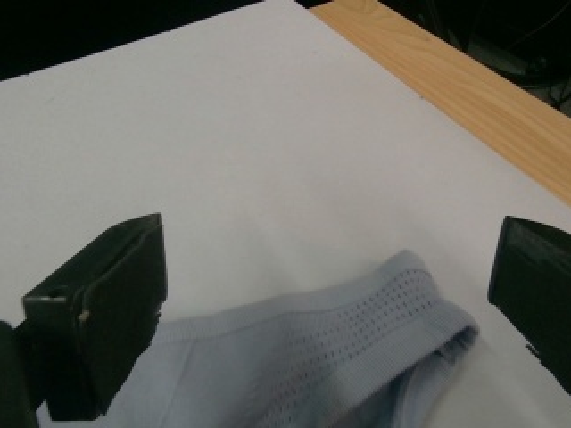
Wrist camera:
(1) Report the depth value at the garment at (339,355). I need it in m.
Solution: 0.15
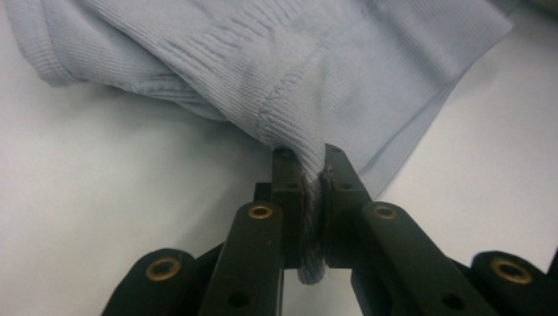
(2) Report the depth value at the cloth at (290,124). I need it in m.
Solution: 0.10
